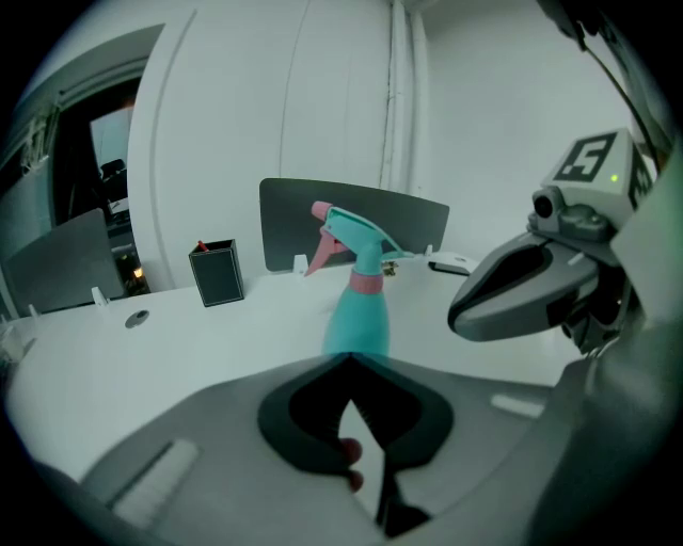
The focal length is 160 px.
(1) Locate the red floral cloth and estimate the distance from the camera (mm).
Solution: There isn't a red floral cloth in this view.
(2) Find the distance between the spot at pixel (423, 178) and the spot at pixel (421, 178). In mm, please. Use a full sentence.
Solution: The estimated distance from the spot at pixel (421, 178) to the spot at pixel (423, 178) is 14 millimeters.
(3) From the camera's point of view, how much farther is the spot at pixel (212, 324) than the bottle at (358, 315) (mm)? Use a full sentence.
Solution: The camera's distance to the spot at pixel (212, 324) is greater than its distance to the bottle at (358, 315) by 104 millimeters.
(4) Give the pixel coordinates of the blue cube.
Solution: I can't tell, because I don't see any blue cube.
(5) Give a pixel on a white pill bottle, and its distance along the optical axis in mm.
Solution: I can't tell, because I don't see any white pill bottle.
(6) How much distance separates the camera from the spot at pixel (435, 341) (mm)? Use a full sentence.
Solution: The spot at pixel (435, 341) appears at a camera distance of 250 millimeters.
